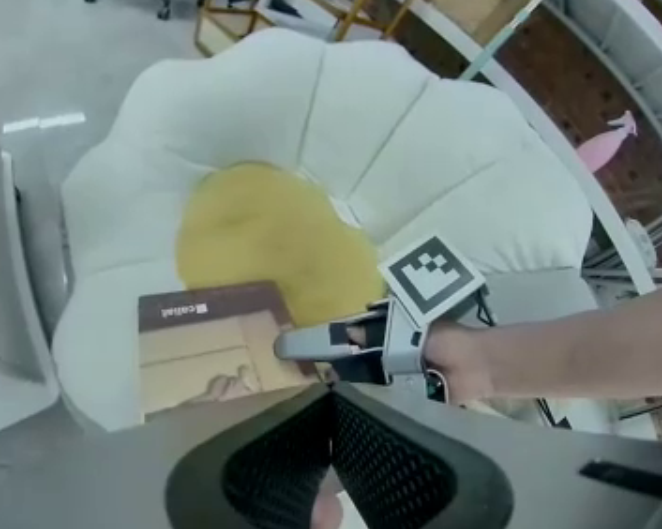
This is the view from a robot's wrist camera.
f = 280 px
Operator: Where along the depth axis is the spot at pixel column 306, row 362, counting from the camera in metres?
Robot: 0.281
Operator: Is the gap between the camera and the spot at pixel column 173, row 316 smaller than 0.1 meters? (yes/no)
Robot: no
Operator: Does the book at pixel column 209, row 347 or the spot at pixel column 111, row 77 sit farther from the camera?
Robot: spot at pixel column 111, row 77
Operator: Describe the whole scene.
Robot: A large white padded seat shaped like a flower, with a yellow center, fills most of the view, and a flat brown and tan item lies on it. A person's arm comes in from the right with a gripper device on the hand, while dark gripper jaws show at the bottom edge. Around the seat are a grey floor, some wooden frames, a curved white structure and a pink object at the right.
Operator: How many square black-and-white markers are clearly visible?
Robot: There is one square black-and-white marker.
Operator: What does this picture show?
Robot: A hand wearing a gripper device with a square black-and-white marker reaches toward a flat brown and tan item on a white, petal-shaped cushioned seat.
